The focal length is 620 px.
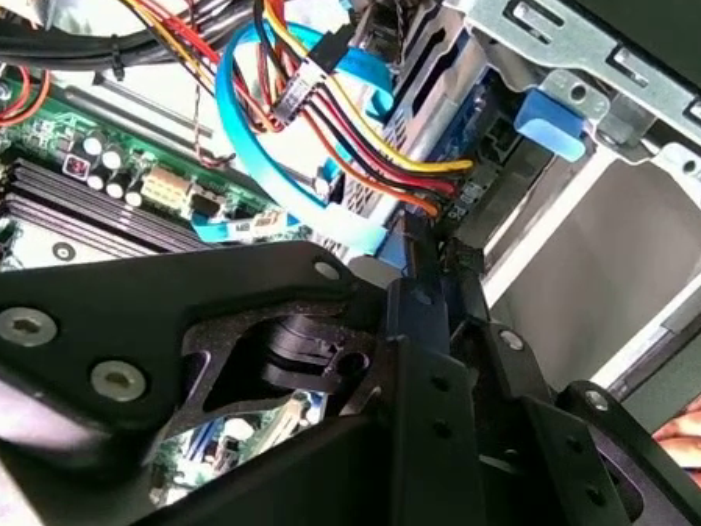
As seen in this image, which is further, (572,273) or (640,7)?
(572,273)

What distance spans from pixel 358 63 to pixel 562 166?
0.071 metres

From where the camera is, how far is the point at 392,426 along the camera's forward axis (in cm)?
8.0

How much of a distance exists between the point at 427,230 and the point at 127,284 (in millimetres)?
87

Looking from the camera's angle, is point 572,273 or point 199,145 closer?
point 572,273

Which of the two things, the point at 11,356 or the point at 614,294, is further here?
the point at 614,294

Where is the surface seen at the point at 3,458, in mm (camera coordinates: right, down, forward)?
(-38, 21, 69)

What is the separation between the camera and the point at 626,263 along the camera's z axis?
0.217 meters

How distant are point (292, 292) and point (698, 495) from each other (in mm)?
76

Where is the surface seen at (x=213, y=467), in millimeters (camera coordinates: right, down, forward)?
(-97, 145, 436)

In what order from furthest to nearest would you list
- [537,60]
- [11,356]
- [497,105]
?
[497,105] > [537,60] > [11,356]

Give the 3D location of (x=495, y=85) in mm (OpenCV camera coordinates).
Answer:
(36, -44, 153)

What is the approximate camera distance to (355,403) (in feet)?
0.348

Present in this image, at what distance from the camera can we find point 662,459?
10.4 cm

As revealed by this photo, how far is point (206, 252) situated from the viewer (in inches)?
3.96

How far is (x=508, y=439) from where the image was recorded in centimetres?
9.7

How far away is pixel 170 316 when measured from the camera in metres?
0.083

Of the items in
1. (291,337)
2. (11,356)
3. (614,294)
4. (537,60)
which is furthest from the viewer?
(614,294)

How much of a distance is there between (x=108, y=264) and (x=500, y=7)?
8.8 cm

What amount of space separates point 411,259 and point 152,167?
0.209 meters

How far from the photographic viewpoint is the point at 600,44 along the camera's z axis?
0.125m

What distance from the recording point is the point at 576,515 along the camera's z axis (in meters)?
0.074

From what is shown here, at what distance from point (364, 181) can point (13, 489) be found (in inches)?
4.29
